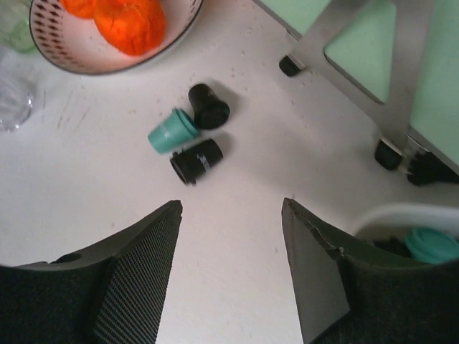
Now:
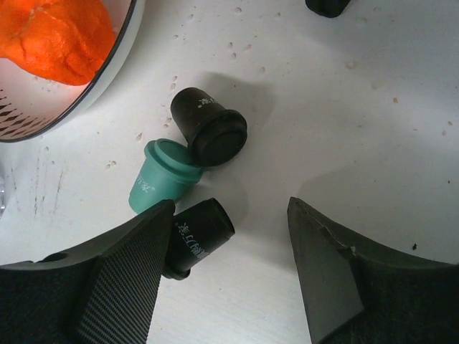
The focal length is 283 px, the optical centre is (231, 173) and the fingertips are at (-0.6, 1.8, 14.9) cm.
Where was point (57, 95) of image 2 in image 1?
[104, 55]
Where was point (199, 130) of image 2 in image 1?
[205, 107]
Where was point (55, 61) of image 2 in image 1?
[128, 37]
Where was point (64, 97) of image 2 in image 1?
[110, 59]
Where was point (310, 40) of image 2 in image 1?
[275, 83]
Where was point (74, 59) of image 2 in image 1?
[138, 40]
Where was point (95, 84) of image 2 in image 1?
[149, 61]
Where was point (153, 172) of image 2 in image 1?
[174, 124]
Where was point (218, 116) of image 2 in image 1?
[217, 103]
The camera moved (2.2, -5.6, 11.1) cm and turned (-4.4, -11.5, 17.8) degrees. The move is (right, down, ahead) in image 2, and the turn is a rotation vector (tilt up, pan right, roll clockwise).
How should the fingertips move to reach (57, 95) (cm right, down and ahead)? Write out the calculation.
Same point in image 1: (104, 55)
Lens distortion: small
Without the rotation = (104, 55) rotated by (4.4, 11.5, -17.8) degrees = (133, 74)
Parallax in x = 133 − 57 = 76 px
Pixels from centre = 133 − 231 = -98 px
Depth = (focal length × move right − pixels from centre × move ahead) / parallax = (283 × 2.2 − (-98) × 11.1) / 76 = (622.6 − (-1087.8)) / 76 = 1710.4 / 76 = 22.5 cm
Right of the camera ≈ -14.1 cm
Down from the camera ≈ -6.3 cm
Offset = (right, down, depth) − fingertips = (-14.1, -6.3, 22.5) − (-0.6, 1.8, 14.9) = (-13.5, -8.1, 7.6) cm
Would the fingertips close on that exact spot? no
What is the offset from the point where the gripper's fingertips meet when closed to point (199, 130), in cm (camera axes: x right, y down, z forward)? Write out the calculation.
Same point in image 1: (205, 107)
Lens distortion: small
Without the rotation = (205, 107) rotated by (4.4, 11.5, -17.8) degrees = (238, 87)
Parallax in y = 87 − 130 = -43 px
Pixels from centre = 87 − 173 = -86 px
Depth = (focal length × move down − pixels from centre × move ahead) / parallax = (283 × (-5.6) − (-86) × 11.1) / (-43) = (-1584.8 − (-954.6)) / (-43) = -630.2 / (-43) = 14.7 cm
Right of the camera = (x − centre x) × depth / focal length = (199 − 231) × 14.7 / 283 = -1.7 cm
Down from the camera = (y − centre y) × depth / focal length = (130 − 173) × 14.7 / 283 = -2.2 cm
Offset = (right, down, depth) − fingertips = (-1.7, -2.2, 14.7) − (-0.6, 1.8, 14.9) = (-1.1, -4.0, -0.2) cm
Would the fingertips close on that exact spot? no
